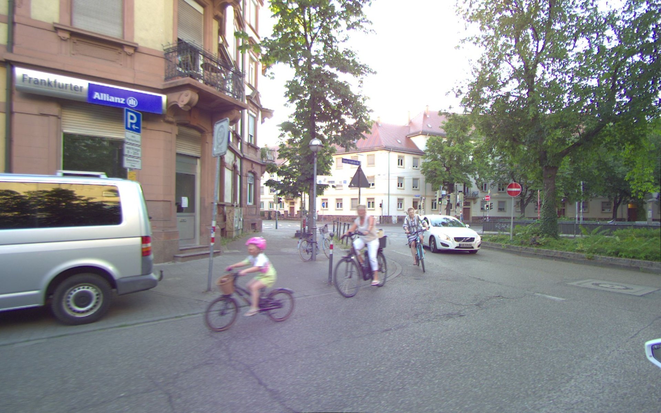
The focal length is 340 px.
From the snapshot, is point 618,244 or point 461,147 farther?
point 461,147

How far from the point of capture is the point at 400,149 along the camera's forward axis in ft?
163

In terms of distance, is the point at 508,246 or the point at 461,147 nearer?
the point at 508,246

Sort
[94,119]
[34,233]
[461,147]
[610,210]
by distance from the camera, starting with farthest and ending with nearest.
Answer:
[610,210], [461,147], [94,119], [34,233]

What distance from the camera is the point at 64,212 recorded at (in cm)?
451

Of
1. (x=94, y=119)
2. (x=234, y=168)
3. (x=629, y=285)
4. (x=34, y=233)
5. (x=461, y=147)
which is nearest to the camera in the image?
(x=34, y=233)

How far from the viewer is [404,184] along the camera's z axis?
165 ft

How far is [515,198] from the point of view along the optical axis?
5581cm

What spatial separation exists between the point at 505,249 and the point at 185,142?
42.0ft

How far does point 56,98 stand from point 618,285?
13.0 meters

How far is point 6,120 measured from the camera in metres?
7.49

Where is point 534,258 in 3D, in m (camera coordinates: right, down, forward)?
(6.55, 1.56, 11.04)

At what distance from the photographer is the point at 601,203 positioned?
5338cm

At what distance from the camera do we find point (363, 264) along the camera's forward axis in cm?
658

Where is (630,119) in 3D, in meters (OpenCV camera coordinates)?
(12.54, -3.61, 14.30)

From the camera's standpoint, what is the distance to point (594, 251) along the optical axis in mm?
11286

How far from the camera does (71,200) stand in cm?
463

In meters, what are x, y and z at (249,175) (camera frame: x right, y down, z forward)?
(-5.52, -2.13, 22.28)

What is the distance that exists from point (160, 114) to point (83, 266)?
557 centimetres

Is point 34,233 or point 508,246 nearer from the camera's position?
point 34,233

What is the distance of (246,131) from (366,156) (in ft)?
97.4

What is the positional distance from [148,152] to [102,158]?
6.00 metres

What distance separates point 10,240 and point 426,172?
45.4 metres
